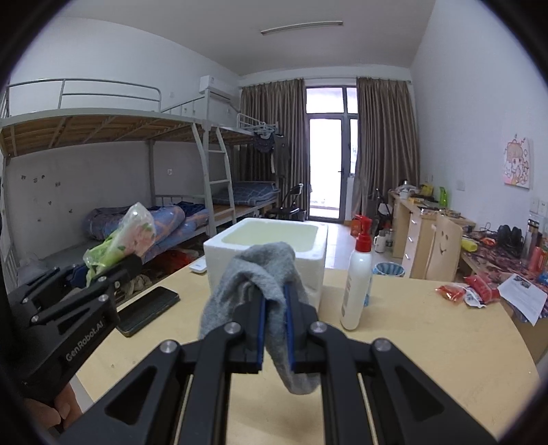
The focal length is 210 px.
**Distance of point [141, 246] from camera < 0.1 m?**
No

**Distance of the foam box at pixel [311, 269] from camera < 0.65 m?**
Yes

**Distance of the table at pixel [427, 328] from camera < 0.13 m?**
No

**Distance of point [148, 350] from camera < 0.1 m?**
No

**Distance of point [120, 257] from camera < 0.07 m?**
No

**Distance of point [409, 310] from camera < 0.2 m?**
No

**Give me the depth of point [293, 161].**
Point [293, 161] sits about 3.586 m away.

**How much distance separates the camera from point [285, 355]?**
About 0.096 m.

